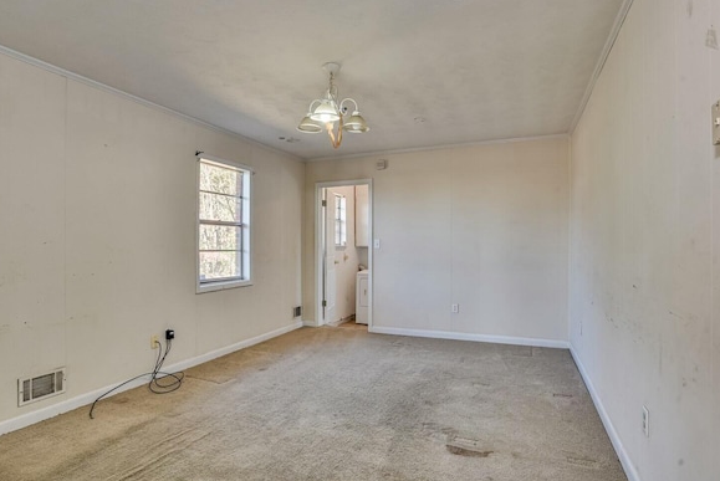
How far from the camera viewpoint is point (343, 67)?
9.17 feet

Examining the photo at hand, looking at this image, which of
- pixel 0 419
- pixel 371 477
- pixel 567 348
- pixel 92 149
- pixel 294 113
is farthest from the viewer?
pixel 567 348

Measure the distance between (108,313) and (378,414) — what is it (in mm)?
2230

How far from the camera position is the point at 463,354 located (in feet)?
14.2

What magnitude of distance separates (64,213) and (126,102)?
1057mm

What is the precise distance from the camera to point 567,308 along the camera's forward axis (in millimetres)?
4584

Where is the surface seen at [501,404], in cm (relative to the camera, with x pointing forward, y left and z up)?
(302, -105, -122)

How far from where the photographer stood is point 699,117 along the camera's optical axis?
1265mm

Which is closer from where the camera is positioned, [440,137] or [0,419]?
[0,419]

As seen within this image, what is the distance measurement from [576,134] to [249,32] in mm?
3337

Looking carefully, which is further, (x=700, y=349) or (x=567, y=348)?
(x=567, y=348)

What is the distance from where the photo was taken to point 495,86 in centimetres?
317

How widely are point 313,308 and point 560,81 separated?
4.07 meters

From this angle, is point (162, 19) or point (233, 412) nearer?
point (162, 19)

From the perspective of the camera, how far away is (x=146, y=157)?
347cm

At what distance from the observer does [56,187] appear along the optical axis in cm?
281

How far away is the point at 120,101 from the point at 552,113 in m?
3.81

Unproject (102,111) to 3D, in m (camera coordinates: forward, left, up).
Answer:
(3.11, 2.00, 1.00)

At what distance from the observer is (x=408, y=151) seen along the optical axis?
17.2ft

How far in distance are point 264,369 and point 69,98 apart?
8.90 feet

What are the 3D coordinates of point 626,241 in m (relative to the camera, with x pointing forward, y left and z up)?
(2.11, -1.37, -0.01)

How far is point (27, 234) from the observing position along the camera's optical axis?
2.64 metres

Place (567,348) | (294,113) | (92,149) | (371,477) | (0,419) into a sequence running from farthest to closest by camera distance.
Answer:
1. (567,348)
2. (294,113)
3. (92,149)
4. (0,419)
5. (371,477)
